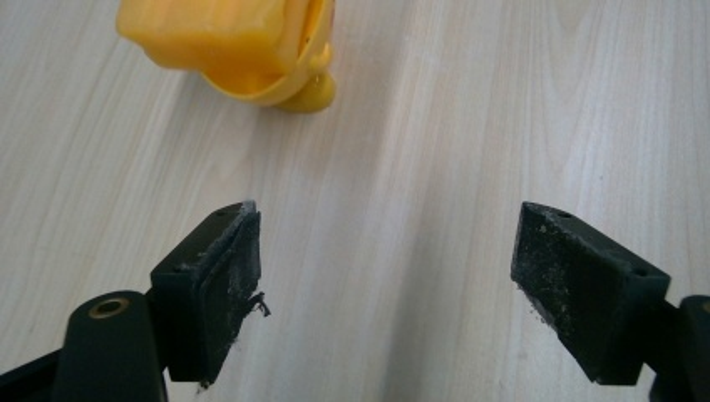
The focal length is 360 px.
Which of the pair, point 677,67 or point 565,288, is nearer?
point 565,288

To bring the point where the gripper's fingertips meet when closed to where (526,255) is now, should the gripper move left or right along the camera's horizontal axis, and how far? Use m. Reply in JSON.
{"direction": "right", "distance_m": 0.035}

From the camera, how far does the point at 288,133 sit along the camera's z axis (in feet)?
0.705

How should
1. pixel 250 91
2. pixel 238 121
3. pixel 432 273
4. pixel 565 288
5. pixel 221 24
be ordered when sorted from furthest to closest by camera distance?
1. pixel 238 121
2. pixel 432 273
3. pixel 250 91
4. pixel 221 24
5. pixel 565 288

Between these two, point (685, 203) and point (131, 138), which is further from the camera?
point (131, 138)

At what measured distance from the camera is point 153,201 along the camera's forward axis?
0.725 ft

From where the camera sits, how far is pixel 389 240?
0.188 m

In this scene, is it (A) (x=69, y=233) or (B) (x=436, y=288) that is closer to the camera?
(B) (x=436, y=288)

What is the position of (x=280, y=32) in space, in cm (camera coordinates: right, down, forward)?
(-2.8, -6.4, 13.7)

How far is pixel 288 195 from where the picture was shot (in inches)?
8.06

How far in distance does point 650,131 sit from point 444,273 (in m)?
0.123

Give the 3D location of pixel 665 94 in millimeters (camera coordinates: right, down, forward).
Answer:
(155, -53, 180)

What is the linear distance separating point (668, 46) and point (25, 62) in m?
0.421

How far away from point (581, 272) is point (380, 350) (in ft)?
0.400

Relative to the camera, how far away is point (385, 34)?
220 mm

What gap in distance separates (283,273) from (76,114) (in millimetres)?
193

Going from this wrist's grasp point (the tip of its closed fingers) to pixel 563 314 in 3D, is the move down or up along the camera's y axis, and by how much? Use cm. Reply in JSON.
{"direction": "down", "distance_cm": 1.8}

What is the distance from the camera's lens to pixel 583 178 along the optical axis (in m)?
0.178

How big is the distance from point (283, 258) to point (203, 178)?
0.238 ft

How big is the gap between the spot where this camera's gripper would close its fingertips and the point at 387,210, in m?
0.079

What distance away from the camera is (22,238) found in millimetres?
233

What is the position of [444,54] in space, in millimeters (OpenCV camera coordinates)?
(51, -85, 209)

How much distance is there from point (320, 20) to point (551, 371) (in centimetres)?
18.6

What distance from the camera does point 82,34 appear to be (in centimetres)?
27.0

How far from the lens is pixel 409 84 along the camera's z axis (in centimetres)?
20.8

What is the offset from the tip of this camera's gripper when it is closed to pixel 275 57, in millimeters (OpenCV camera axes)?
(-41, -64, 30)

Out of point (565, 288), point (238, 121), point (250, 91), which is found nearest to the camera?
point (565, 288)
